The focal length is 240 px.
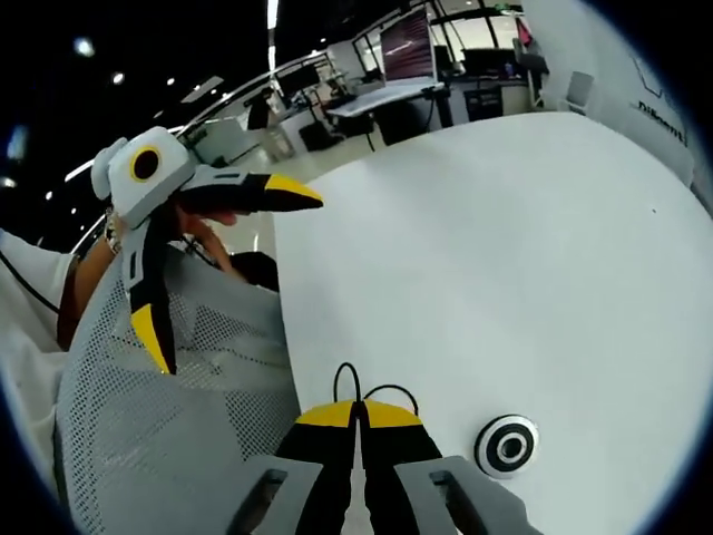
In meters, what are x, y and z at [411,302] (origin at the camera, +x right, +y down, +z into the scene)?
(0.045, 0.016, 0.201)

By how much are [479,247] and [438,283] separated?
61 mm

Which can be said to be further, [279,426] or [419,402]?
[279,426]

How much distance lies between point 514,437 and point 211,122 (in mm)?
5900

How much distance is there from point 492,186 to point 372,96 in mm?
481

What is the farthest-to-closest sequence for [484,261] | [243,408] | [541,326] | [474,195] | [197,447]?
[474,195]
[484,261]
[243,408]
[541,326]
[197,447]

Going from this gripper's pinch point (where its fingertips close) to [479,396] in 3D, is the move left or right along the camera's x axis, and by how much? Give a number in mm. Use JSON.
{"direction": "right", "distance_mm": 79}

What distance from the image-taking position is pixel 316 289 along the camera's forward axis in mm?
251

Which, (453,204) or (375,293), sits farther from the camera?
(453,204)

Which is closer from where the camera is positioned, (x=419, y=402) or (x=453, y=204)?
(x=419, y=402)

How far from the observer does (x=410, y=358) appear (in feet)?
0.560

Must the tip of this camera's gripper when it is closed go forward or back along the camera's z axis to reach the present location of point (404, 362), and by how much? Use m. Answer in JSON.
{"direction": "forward", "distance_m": 0.044}

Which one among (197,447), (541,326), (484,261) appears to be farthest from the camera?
(484,261)

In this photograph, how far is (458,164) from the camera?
32.3cm

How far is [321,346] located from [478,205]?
23.8 cm

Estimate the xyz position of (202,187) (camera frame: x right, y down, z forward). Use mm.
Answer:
(-131, -80, 152)

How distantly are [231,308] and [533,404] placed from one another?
28.1 centimetres

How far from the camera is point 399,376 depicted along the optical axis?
165mm

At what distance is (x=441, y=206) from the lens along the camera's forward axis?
268 mm

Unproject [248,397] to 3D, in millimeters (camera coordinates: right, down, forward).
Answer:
(-99, 102, 178)

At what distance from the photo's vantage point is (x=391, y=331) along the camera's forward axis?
0.624 ft

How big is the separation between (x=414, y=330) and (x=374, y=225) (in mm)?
152

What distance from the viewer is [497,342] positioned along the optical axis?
152 mm

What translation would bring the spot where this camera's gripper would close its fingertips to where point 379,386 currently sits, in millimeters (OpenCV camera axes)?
(11, 15, 39)

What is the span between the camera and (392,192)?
1.058 feet

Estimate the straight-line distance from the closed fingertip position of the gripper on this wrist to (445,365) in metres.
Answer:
0.067

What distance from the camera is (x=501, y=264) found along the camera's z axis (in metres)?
0.190
